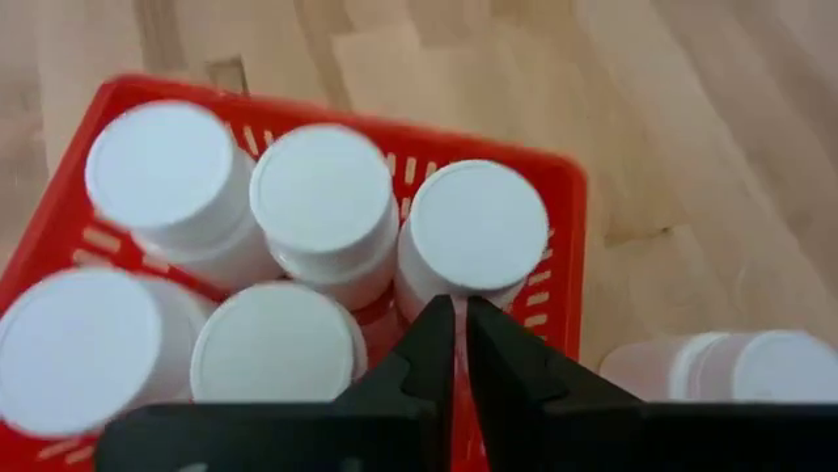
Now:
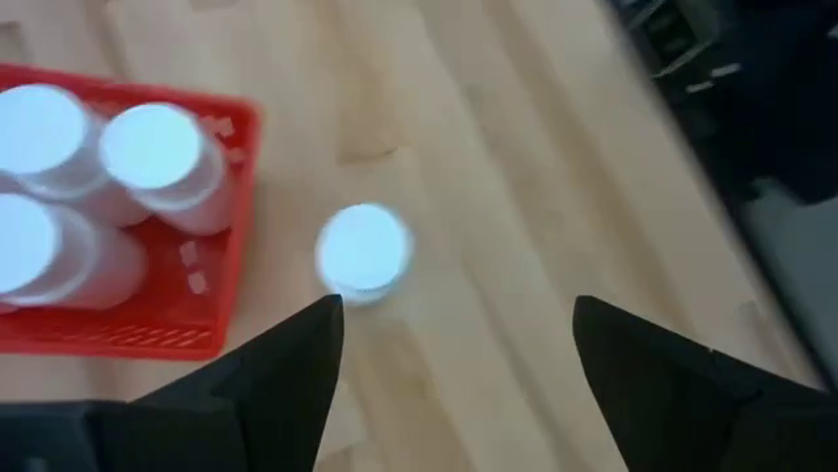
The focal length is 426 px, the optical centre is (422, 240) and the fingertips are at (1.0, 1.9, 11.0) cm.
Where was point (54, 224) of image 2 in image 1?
[345, 328]
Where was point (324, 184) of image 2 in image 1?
[594, 269]
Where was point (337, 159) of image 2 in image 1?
[605, 239]
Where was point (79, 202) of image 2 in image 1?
[340, 287]
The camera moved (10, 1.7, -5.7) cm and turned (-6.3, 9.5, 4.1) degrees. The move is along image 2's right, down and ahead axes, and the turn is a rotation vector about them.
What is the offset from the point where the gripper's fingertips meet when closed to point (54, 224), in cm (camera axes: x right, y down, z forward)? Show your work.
Match in image 1: (345, 328)
Lens distortion: small
Without the rotation = (345, 328) rotated by (6.3, -9.5, -4.1) degrees = (276, 291)
Shift in x = 276 - 54 = 222 px
Pixels from centre = 276 - 422 = -146 px
Depth = (focal length · move right - pixels from centre · move ahead) / shift = (426 · 10 - (-146) · (-5.7)) / 222 = (4260 - 832.2) / 222 = 3427.8 / 222 = 15.4 cm
Right of the camera ≈ -13.5 cm
Down from the camera ≈ -0.6 cm
From the fingertips = (right, down, depth) - fingertips = (-13.5, -0.6, 15.4) - (1.0, 1.9, 11.0) = (-14.5, -2.5, 4.4) cm
Between the fingers? no
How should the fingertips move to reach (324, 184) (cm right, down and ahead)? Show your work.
Match in image 1: (594, 269)
Lens distortion: small
Without the rotation = (594, 269) rotated by (6.3, -9.5, -4.1) degrees = (516, 212)
Shift in x = 516 - 324 = 192 px
Pixels from centre = 516 - 422 = 94 px
Depth = (focal length · move right - pixels from centre · move ahead) / shift = (426 · 10 - 94 · (-5.7)) / 192 = (4260 - (-535.8)) / 192 = 4795.8 / 192 = 25.0 cm
Right of the camera = (x - centre x) · depth / focal length = (324 - 422) · 25.0 / 426 = -5.8 cm
Down from the camera = (y - centre y) · depth / focal length = (184 - 240) · 25.0 / 426 = -3.3 cm
From the fingertips = (right, down, depth) - fingertips = (-5.8, -3.3, 25.0) - (1.0, 1.9, 11.0) = (-6.8, -5.2, 14.0) cm
Between the fingers? no
